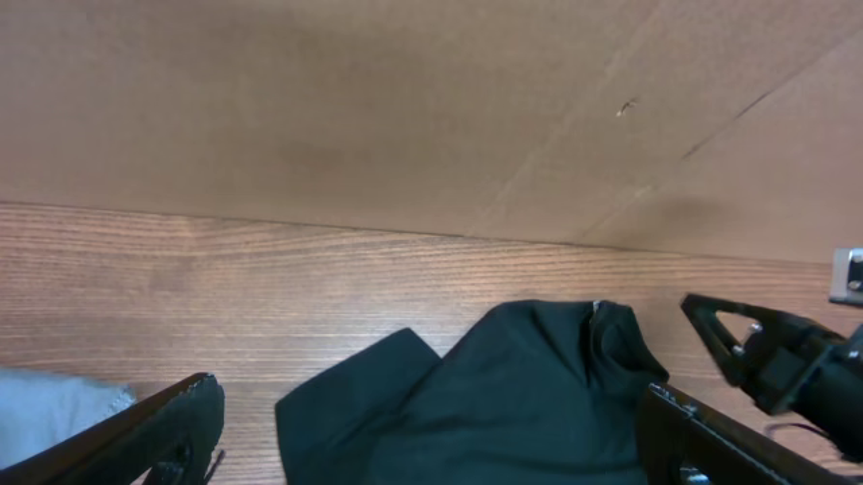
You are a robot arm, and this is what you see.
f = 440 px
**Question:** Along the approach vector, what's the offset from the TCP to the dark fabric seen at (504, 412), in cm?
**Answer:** For the fingertips to be even with the dark fabric seen at (504, 412), the arm must advance 24.8 centimeters.

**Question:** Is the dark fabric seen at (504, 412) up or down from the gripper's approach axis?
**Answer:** In the tool frame, pointing straight at the dark fabric seen at (504, 412) requires the gripper to move down.

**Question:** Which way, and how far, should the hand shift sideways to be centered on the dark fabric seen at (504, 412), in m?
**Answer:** The left/right displacement of the dark fabric seen at (504, 412) relative to the tool tip is 0.071 meters to the right.

